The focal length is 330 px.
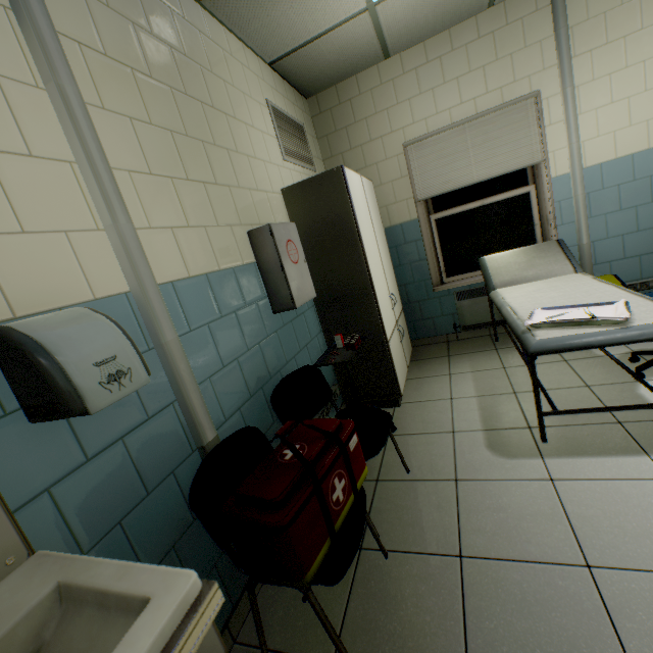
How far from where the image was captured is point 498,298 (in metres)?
2.90

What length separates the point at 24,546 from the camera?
89cm

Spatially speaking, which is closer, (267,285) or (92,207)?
(92,207)

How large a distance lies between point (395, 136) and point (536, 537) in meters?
3.87

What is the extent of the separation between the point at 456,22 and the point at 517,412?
373 centimetres

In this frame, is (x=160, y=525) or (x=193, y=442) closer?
(x=160, y=525)

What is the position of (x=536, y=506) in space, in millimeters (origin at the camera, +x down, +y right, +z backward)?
(929, 1082, -1685)

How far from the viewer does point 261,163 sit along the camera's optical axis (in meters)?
2.58

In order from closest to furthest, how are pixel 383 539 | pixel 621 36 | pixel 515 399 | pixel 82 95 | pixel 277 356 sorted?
pixel 82 95 → pixel 383 539 → pixel 277 356 → pixel 515 399 → pixel 621 36

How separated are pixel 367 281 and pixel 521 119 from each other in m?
2.44

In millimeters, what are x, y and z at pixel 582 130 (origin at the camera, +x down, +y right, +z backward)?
(-1937, 2521, -3221)

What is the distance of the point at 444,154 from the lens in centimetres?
361

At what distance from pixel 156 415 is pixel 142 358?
36 cm

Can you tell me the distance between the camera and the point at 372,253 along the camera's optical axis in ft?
9.64

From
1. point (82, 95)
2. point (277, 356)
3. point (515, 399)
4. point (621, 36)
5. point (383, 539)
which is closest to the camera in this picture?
point (82, 95)

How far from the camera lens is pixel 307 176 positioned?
11.4 ft

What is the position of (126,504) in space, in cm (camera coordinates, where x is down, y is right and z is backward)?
(63, -71, -116)

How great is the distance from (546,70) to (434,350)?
119 inches

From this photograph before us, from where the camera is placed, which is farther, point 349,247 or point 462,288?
point 462,288

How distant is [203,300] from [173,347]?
0.37 meters

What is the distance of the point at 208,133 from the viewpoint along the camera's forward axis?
201cm

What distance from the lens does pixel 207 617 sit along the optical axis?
0.64 meters

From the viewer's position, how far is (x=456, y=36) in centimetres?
331
